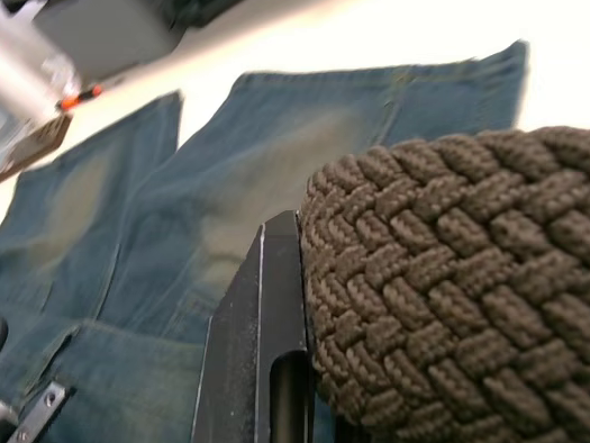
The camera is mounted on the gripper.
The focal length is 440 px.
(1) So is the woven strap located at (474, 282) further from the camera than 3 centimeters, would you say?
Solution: Yes
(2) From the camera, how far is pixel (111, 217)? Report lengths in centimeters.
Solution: Looks like 40.7 centimeters.
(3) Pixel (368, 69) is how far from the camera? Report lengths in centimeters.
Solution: Looks like 33.4 centimeters.
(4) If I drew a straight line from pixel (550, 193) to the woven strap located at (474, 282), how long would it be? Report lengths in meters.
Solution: About 0.015 meters, straight-line.
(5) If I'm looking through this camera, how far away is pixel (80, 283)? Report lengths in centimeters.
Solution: That's 36.4 centimeters.
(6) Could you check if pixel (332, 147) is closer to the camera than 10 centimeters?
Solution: No
